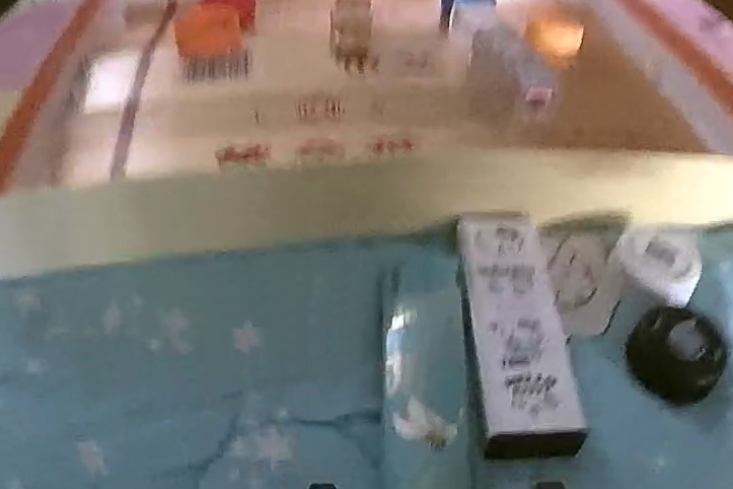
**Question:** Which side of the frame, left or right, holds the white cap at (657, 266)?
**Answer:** Right

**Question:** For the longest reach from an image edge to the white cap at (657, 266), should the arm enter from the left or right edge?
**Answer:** Left

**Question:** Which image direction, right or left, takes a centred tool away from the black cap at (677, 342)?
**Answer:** Left

